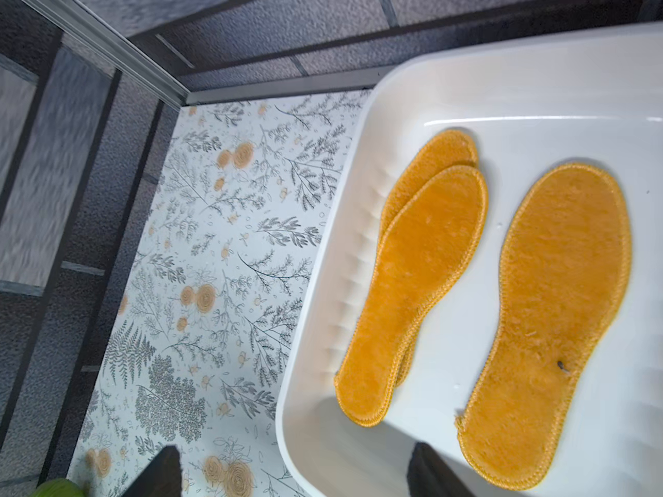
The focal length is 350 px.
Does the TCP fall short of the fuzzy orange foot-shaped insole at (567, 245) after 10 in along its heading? No.
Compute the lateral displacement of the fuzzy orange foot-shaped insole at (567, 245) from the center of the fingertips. Right: 20.6 cm.
